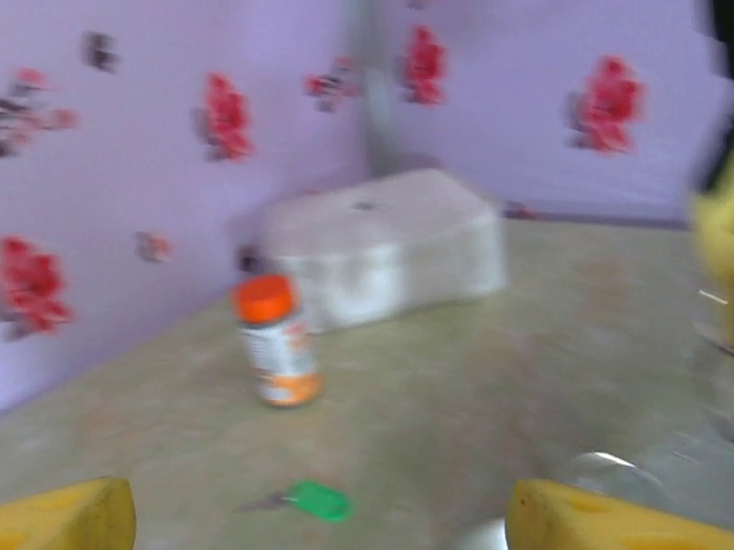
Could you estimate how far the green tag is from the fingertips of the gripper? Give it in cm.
Roughly 27.7 cm.

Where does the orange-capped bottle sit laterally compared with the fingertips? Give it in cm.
Approximately 3.8 cm left.

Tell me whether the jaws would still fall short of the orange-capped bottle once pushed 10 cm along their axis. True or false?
True

